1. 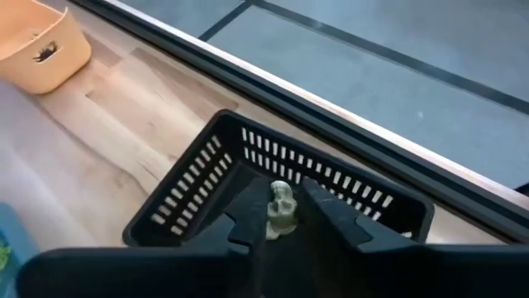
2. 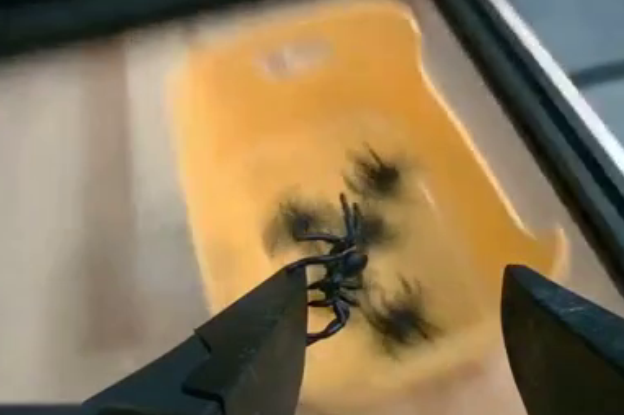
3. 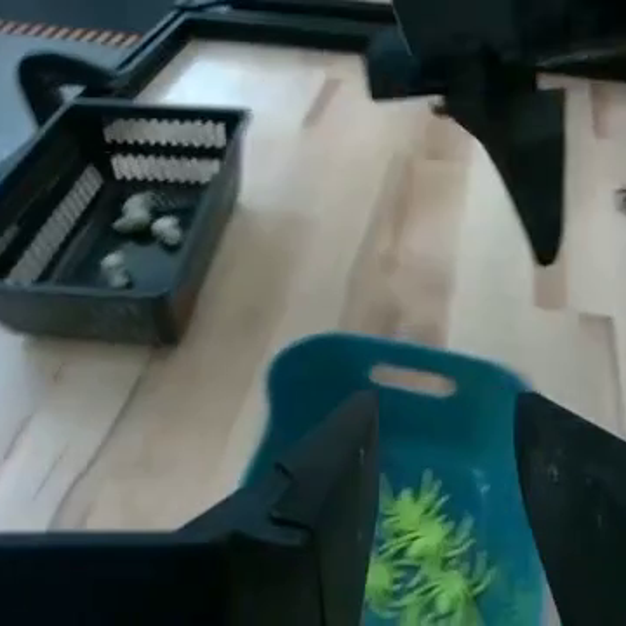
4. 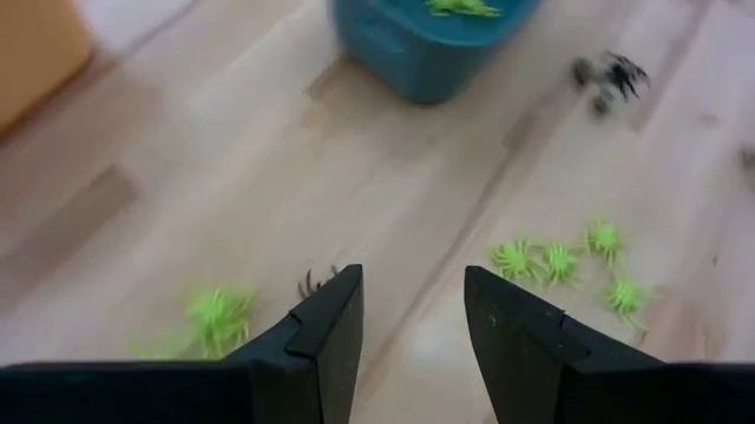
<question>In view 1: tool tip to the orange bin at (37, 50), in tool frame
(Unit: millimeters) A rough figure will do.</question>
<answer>242 mm left; 53 mm up; 194 mm forward</answer>
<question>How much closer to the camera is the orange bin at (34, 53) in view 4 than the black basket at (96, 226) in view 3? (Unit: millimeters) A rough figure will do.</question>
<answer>157 mm</answer>
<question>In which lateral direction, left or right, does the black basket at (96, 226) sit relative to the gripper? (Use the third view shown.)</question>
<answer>Left</answer>
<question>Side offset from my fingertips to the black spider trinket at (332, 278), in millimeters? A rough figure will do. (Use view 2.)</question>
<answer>24 mm left</answer>
